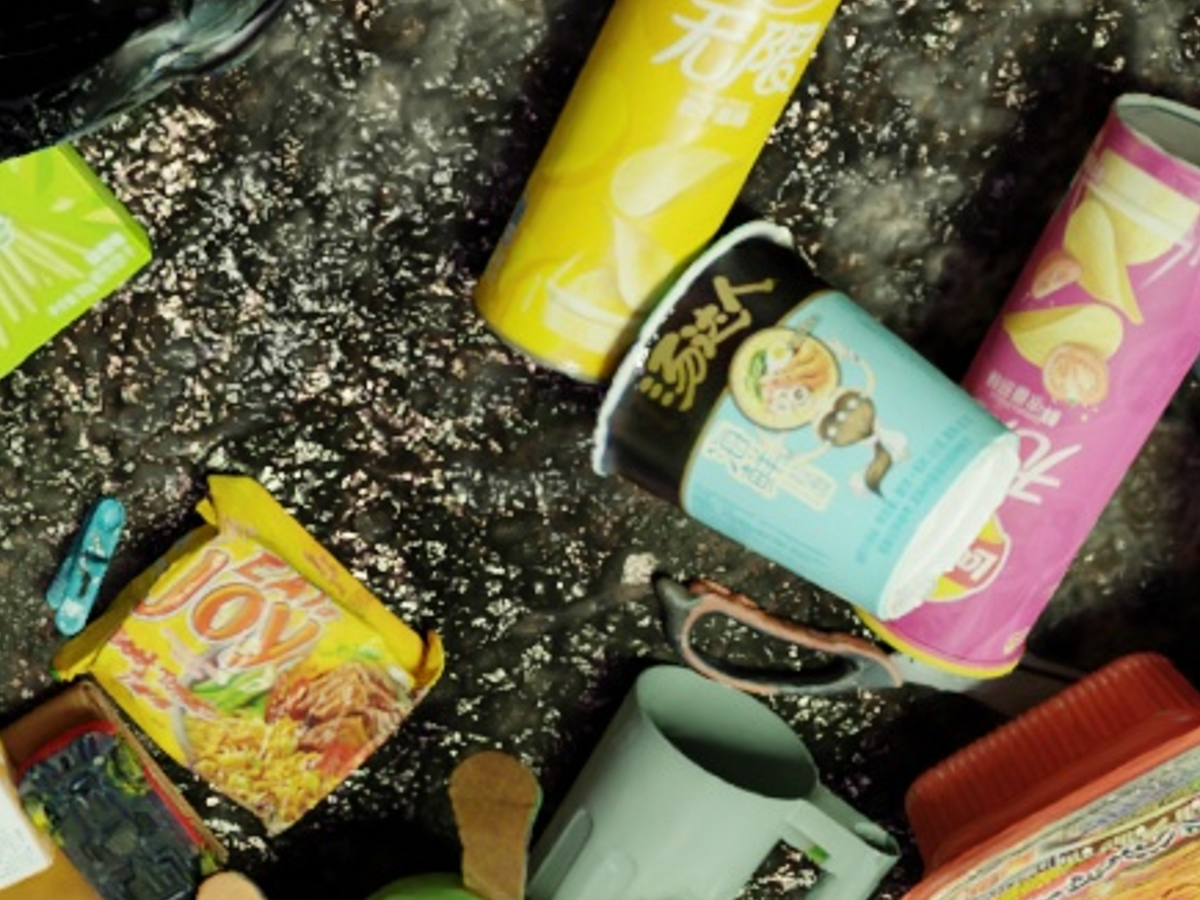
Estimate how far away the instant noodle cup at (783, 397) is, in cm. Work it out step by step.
Endpoints: (644, 321), (965, 552)
Real size ≈ 14.0 cm
Size in pixels = √((965 - 644)² + (552 - 321)²) = 395 px
Focal length ≈ 2530 px
Distance = focal length × real size / size in pixels = 2530 × 14.0 / 395 = 89.7 cm
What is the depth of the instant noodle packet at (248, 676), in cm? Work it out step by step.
Endpoints: (148, 569), (371, 757)
Real size ≈ 11.5 cm
Size in pixels = √((371 - 148)² + (757 - 569)²) = 292 px
Distance = focal length × real size / size in pixels = 2530 × 11.5 / 292 = 99.6 cm
